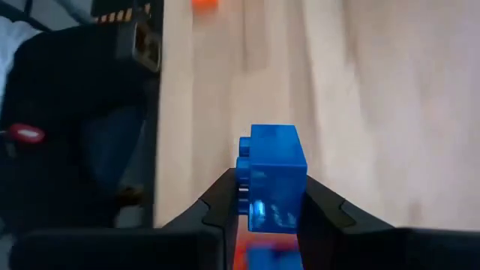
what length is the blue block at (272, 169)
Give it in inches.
Approx. 1.7 in
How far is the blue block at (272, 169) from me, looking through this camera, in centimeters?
Approx. 7.9 cm
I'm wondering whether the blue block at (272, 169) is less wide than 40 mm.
Yep
